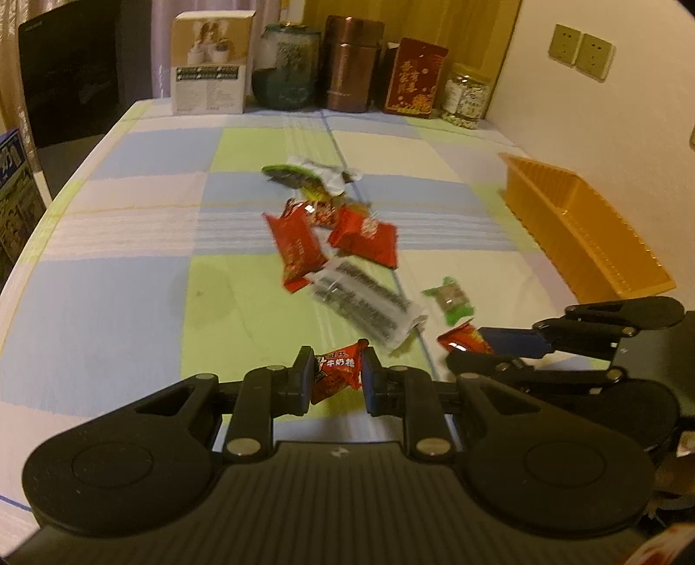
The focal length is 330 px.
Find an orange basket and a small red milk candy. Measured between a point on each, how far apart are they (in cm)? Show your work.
Orange basket: at (582, 226), depth ≈ 42.2 cm
Small red milk candy: at (337, 370), depth ≈ 14.5 cm
Difference across the image ≈ 42.3 cm
Depth difference = 42.2 − 14.5 = 27.7 cm
Distance = √(difference across the image² + depth difference²) = √(42.3² + 27.7²) = 50.6 cm
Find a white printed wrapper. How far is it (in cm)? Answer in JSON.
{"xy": [365, 304], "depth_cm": 23.0}
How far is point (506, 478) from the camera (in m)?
0.05
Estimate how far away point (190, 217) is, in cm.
29.6
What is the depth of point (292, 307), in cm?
24.3
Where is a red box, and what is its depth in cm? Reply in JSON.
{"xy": [415, 78], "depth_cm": 54.8}
